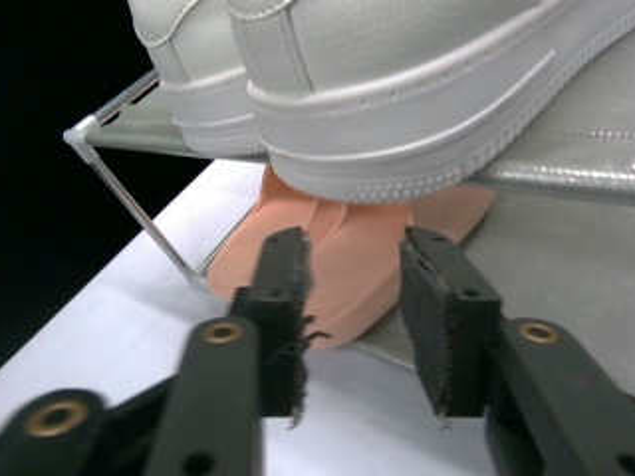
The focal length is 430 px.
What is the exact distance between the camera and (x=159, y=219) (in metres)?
0.574

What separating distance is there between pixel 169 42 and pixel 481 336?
0.157m

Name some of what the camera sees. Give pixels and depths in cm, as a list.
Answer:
- pink slippers [344,268]: 34.3 cm

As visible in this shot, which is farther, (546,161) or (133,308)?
(133,308)

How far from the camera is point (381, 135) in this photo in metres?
0.128

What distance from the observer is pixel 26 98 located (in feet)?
3.033

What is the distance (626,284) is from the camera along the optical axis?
284 mm

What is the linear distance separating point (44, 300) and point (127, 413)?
1179mm

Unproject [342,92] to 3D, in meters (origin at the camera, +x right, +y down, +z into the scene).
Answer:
(0.007, -0.042, 0.125)

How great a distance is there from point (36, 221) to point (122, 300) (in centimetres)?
66.6

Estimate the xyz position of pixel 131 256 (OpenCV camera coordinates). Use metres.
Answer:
(-0.233, 0.024, 0.538)

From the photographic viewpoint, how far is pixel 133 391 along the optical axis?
0.382m

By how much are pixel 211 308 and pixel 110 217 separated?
86.6cm

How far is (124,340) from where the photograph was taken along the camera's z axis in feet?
1.424

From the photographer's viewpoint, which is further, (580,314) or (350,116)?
(580,314)

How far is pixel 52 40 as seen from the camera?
948mm

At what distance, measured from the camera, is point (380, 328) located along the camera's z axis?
32.8cm
